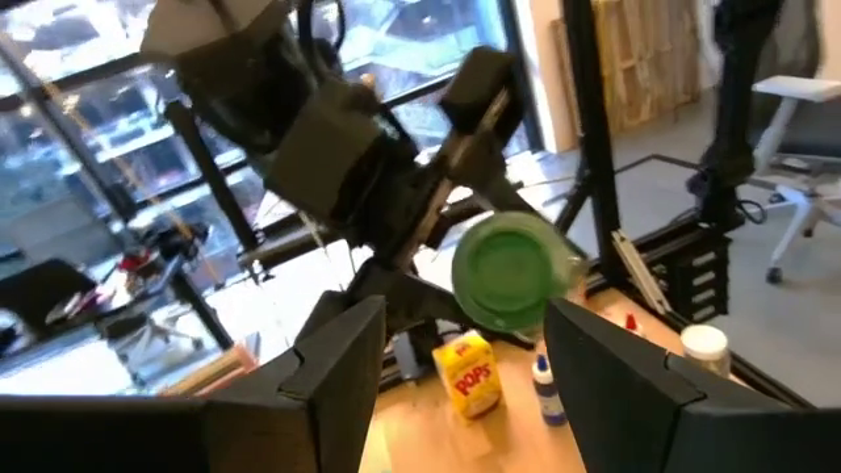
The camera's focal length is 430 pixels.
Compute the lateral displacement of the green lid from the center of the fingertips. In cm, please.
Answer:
2.4 centimetres right
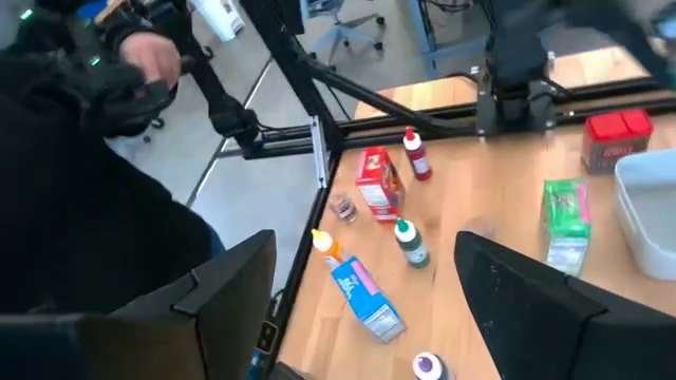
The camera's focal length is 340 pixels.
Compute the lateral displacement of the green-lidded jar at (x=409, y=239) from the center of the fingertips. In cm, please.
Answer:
9.0 centimetres right
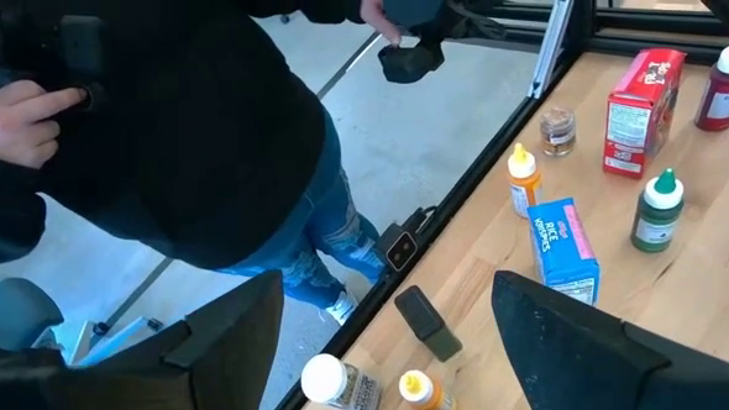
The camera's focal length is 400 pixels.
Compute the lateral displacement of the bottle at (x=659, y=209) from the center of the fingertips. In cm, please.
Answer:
26.8 centimetres right
